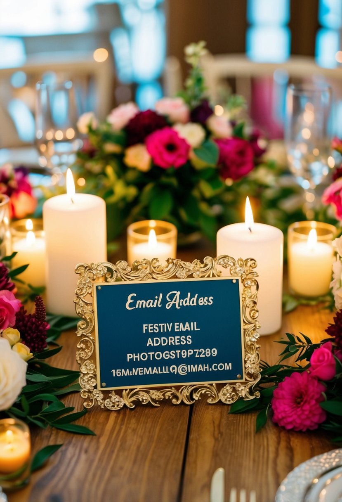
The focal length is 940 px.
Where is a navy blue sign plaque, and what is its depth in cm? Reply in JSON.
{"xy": [168, 332], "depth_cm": 100.2}
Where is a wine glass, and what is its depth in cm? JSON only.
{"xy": [308, 137], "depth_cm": 138.5}
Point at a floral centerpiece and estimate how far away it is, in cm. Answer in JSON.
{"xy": [168, 157], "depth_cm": 128.8}
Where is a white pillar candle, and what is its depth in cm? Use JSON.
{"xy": [71, 243], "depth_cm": 115.0}
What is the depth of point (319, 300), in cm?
122.0
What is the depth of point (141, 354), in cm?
99.8
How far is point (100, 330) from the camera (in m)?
0.996
